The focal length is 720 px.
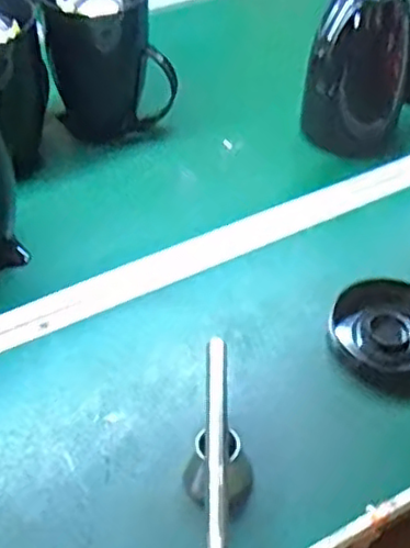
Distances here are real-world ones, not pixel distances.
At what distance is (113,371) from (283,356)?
0.567 ft

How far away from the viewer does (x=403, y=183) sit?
90.9cm

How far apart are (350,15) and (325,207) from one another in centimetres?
21.9

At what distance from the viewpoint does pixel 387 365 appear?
2.344ft

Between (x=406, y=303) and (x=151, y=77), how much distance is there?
1.497 feet

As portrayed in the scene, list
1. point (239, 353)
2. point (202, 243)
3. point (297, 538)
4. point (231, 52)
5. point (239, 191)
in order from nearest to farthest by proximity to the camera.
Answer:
point (297, 538)
point (239, 353)
point (202, 243)
point (239, 191)
point (231, 52)

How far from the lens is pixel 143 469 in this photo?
64.0 cm

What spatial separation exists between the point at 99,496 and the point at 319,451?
0.675 ft

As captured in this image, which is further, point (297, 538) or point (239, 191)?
point (239, 191)

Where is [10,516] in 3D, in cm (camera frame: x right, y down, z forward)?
(-16.6, 20.7, 60.4)

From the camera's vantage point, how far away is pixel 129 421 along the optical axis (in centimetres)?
67.3

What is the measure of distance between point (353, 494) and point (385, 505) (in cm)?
3.2

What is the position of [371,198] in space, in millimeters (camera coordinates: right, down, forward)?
(208, -94, 895)

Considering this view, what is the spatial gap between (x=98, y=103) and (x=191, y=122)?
0.423 ft

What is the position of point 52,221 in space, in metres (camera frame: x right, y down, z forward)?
(-0.175, -0.060, 0.833)

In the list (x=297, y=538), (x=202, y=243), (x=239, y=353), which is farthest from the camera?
(x=202, y=243)

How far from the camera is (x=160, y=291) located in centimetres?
78.4

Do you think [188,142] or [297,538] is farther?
[188,142]

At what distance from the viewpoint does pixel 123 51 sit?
0.94 m

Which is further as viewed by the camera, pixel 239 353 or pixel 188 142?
pixel 188 142

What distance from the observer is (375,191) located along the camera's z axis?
89.9cm

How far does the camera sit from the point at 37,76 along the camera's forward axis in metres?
0.90

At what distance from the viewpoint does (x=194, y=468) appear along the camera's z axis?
628 mm
